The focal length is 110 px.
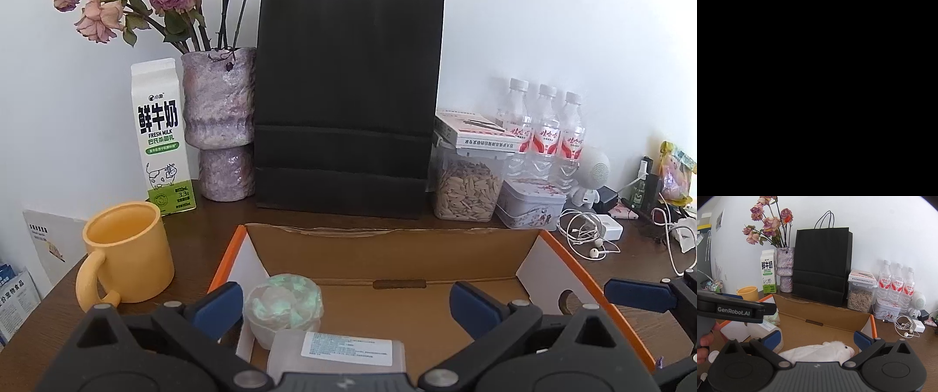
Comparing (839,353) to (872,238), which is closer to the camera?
(839,353)

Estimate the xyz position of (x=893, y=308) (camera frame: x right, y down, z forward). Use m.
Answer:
(0.291, 0.015, 0.358)

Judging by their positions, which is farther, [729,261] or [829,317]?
[729,261]

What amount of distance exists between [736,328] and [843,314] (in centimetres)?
29.6

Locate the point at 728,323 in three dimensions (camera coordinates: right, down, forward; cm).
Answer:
(-22.2, 4.5, 20.8)

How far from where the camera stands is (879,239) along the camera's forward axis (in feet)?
1.268

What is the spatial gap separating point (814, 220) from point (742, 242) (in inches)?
31.76

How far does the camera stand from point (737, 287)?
1.071m

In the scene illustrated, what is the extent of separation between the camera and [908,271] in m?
0.361

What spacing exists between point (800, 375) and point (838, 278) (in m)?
0.421

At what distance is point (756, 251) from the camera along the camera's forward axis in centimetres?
73.1

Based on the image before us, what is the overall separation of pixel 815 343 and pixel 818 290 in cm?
27.0

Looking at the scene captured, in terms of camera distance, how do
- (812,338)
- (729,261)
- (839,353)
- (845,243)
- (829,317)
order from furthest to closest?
(729,261)
(845,243)
(829,317)
(812,338)
(839,353)

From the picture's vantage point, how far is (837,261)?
410 mm

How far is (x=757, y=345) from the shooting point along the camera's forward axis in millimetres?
73

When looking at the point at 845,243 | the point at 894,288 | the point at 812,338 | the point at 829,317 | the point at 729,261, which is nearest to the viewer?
the point at 812,338

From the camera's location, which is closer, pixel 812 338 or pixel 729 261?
pixel 812 338

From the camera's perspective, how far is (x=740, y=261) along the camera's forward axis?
0.880 m

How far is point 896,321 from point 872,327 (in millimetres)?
226

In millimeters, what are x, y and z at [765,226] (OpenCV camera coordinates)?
(-234, -349, 368)

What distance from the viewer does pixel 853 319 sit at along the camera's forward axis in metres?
0.304

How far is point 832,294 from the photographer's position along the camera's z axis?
0.469m

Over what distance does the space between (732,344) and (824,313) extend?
0.277 metres
